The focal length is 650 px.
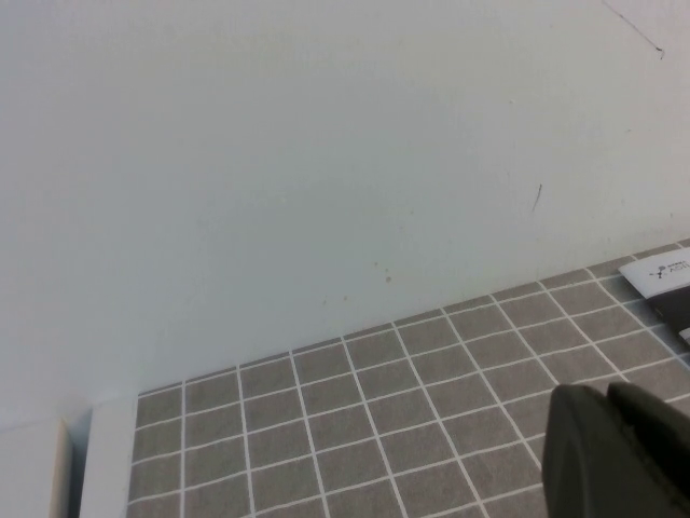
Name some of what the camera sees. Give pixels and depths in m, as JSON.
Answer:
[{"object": "book", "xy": [663, 274], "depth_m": 0.644}]

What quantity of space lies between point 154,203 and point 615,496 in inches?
19.13

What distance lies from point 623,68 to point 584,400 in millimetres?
541

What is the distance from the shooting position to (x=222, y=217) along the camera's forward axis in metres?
0.542

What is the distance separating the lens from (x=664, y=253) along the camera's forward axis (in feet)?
2.216

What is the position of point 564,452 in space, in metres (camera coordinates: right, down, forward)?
(0.035, 0.029, 0.102)

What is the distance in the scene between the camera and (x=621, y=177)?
2.055ft

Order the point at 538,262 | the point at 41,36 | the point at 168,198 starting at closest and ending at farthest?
the point at 41,36 < the point at 168,198 < the point at 538,262

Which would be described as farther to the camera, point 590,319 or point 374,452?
point 590,319

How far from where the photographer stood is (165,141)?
49.6 cm

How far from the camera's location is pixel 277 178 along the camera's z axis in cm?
53.6

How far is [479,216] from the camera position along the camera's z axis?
609 mm

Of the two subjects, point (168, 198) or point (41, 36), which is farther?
point (168, 198)

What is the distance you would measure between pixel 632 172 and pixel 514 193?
0.396 feet

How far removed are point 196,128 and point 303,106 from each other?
84 millimetres

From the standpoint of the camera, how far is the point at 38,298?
539mm

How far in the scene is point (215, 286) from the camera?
1.888 ft

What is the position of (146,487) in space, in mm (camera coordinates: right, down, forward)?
(-151, 170, 508)
